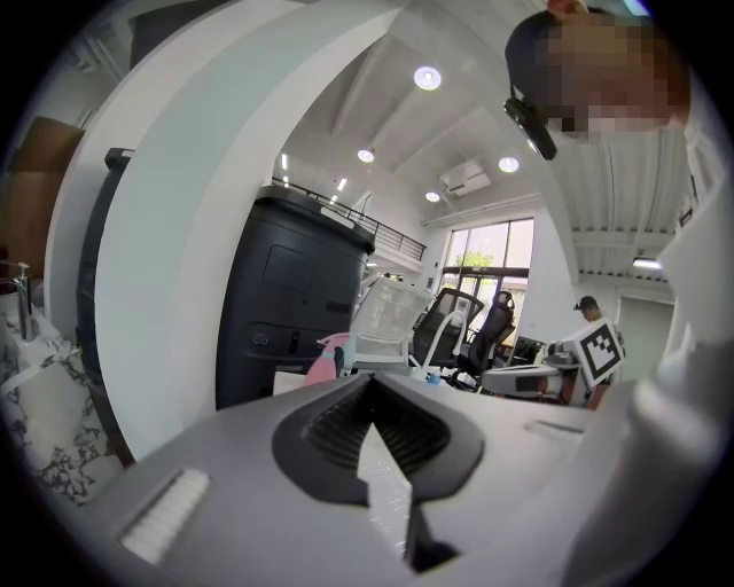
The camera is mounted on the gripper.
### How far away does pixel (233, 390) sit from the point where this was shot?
0.449 m

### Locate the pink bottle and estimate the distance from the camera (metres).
(327, 358), 0.404 m

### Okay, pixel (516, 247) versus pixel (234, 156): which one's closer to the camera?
Pixel (234, 156)

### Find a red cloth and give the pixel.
Not found

